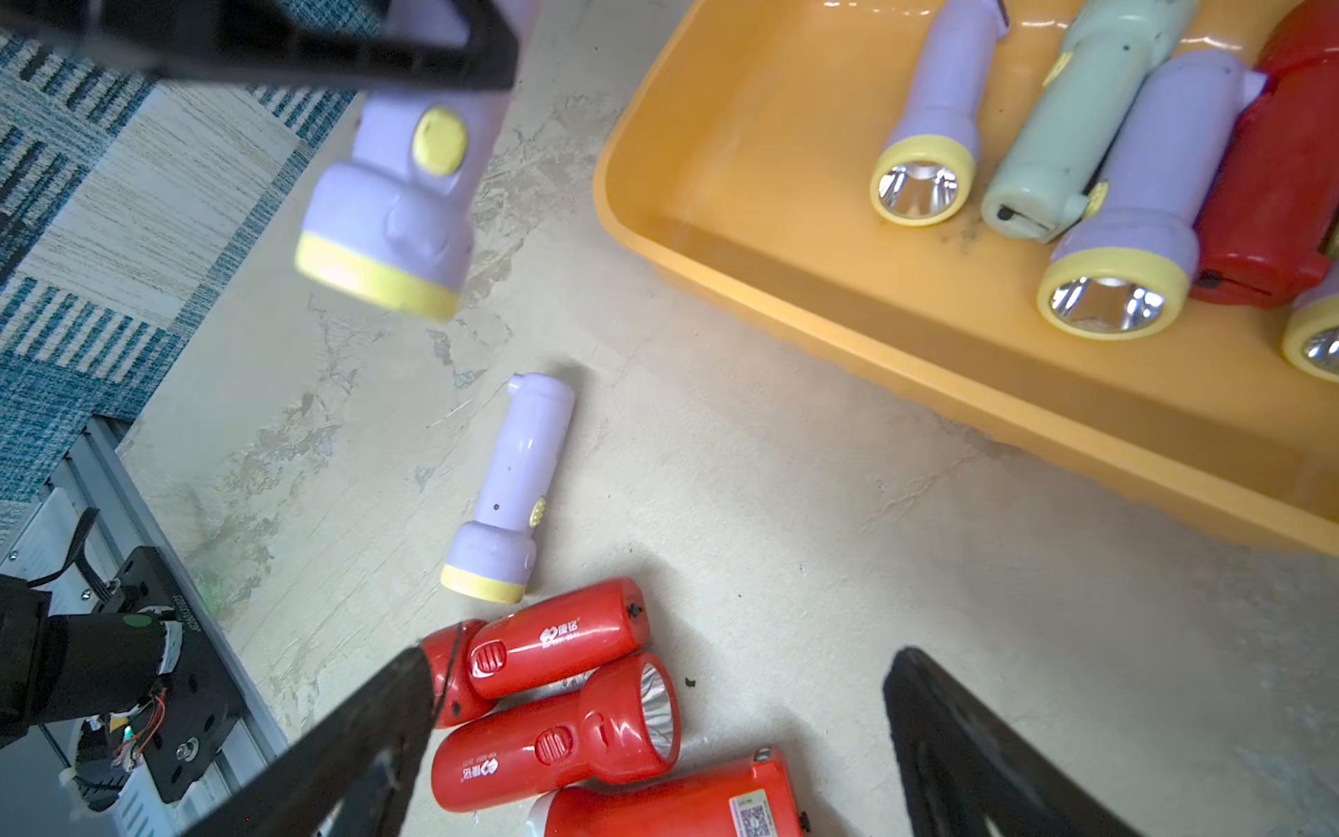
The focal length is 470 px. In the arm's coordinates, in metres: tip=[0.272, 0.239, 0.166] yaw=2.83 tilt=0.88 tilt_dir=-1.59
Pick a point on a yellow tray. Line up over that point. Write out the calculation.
Yellow tray: at (732, 176)
Where the gripper would land: (766, 642)
Offset right in the picture ~ -0.001 m
Offset up in the picture ~ 0.265 m
Picture right, in the arm's axes = (cos(yaw), sin(yaw)) = (cos(2.83), sin(2.83)) = (-0.952, 0.307)
Picture up, in the arm's axes = (-sin(yaw), cos(yaw)) = (-0.307, -0.952)
Move = offset right * picture right + offset up * picture up = -0.001 * (-0.952, 0.307) + 0.265 * (-0.307, -0.952) = (-0.080, -0.253) m
Goal = tip + move = (0.272, 0.239) + (-0.080, -0.253) = (0.192, -0.014) m
Length of the move = sqrt((-0.080)**2 + (-0.253)**2) = 0.265 m
Lined up to begin with (within 0.02 m)? 0.265 >= 0.02, so no
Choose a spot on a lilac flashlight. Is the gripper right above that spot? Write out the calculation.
Lilac flashlight: at (490, 559)
Where the gripper would land: (766, 642)
Offset right in the picture ~ -0.137 m
Offset up in the picture ~ 0.036 m
Picture right, in the arm's axes = (cos(yaw), sin(yaw)) = (cos(2.83), sin(2.83)) = (-0.952, 0.307)
Picture up, in the arm's axes = (-sin(yaw), cos(yaw)) = (-0.307, -0.952)
Move = offset right * picture right + offset up * picture up = -0.137 * (-0.952, 0.307) + 0.036 * (-0.307, -0.952) = (0.119, -0.076) m
Goal = tip + move = (0.272, 0.239) + (0.119, -0.076) = (0.391, 0.163) m
Length of the move = sqrt(0.119**2 + (-0.076)**2) = 0.141 m
Lined up (within 0.02 m)? 0.141 >= 0.02, so no
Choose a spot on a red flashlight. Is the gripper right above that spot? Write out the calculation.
Red flashlight: at (499, 658)
Where the gripper would land: (766, 642)
Offset right in the picture ~ -0.127 m
Offset up in the picture ~ -0.008 m
Picture right, in the arm's axes = (cos(yaw), sin(yaw)) = (cos(2.83), sin(2.83)) = (-0.952, 0.307)
Picture up, in the arm's axes = (-sin(yaw), cos(yaw)) = (-0.307, -0.952)
Move = offset right * picture right + offset up * picture up = -0.127 * (-0.952, 0.307) + (-0.008) * (-0.307, -0.952) = (0.123, -0.031) m
Goal = tip + move = (0.272, 0.239) + (0.123, -0.031) = (0.395, 0.208) m
Length of the move = sqrt(0.123**2 + (-0.031)**2) = 0.127 m
Lined up (within 0.02 m)? 0.127 >= 0.02, so no
